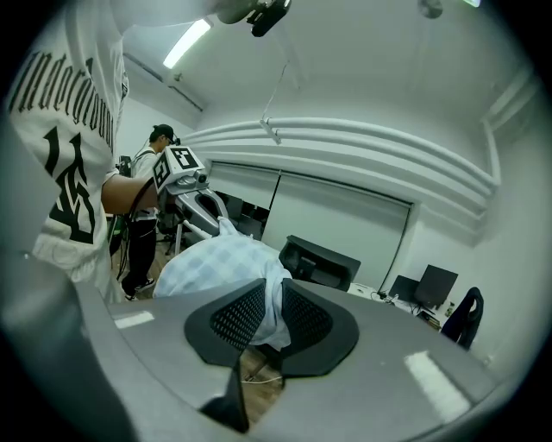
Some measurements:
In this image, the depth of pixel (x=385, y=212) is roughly 1.26 m.
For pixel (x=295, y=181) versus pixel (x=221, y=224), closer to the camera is pixel (x=221, y=224).
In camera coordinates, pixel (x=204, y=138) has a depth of 1.91 m.
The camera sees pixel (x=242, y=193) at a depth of 2.16 m.
